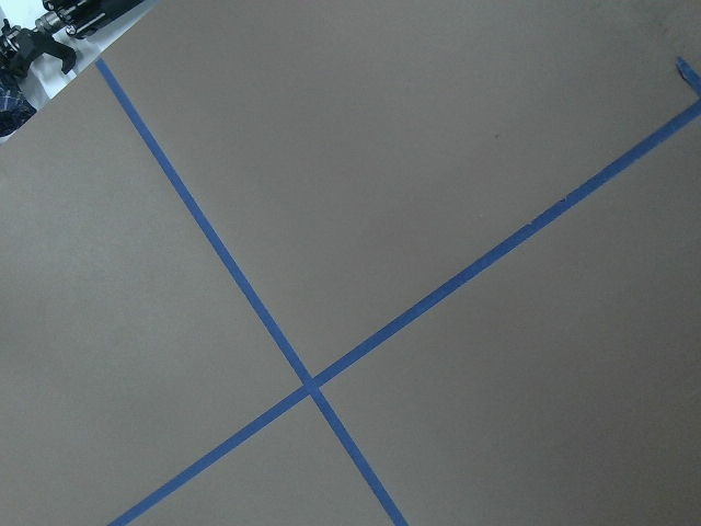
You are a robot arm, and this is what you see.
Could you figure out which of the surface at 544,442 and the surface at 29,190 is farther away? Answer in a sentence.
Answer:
Seen from the camera, of the surface at 544,442 and the surface at 29,190 the further one is the surface at 29,190.
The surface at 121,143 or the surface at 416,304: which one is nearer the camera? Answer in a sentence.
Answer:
Measured from the camera, the closer of the surface at 121,143 and the surface at 416,304 is the surface at 416,304.
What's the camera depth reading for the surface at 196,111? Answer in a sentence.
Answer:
The scene depth at the surface at 196,111 is 49.5 cm.
